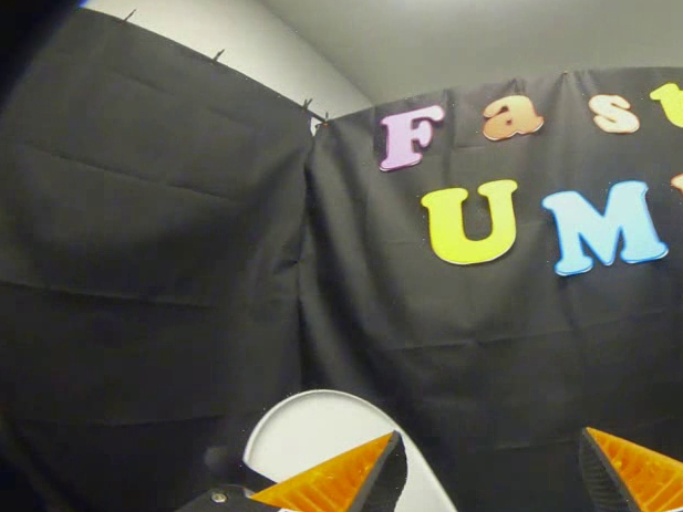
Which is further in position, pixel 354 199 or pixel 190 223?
pixel 354 199

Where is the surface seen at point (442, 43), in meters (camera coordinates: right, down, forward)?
(0.557, -1.872, 2.272)

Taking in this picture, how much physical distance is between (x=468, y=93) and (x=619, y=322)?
121.7 centimetres

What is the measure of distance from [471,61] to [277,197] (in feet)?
6.746

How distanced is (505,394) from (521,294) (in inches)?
14.02

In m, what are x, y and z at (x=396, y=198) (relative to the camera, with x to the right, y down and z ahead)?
(0.195, -0.243, 1.317)

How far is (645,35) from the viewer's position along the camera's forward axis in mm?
1259

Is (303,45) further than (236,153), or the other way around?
(303,45)

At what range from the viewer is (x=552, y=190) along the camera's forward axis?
3.405 feet

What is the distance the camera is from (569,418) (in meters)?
0.792

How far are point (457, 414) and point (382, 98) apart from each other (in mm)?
3024

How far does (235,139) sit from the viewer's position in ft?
4.391

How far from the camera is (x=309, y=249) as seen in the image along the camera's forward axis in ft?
4.693

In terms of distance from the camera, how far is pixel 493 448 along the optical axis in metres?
0.871

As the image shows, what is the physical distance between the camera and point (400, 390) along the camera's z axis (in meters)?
1.068

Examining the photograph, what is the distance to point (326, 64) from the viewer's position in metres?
2.672

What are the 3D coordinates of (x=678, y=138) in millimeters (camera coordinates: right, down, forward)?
(1173, -570, 855)

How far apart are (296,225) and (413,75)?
2096 millimetres

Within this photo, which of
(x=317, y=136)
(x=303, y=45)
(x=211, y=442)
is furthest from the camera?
(x=303, y=45)

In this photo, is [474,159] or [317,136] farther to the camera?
[317,136]

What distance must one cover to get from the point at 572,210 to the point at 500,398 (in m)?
0.735

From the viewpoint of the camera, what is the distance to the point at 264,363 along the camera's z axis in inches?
46.97

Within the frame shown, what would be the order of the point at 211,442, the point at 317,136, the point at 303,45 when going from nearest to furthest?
the point at 211,442
the point at 317,136
the point at 303,45
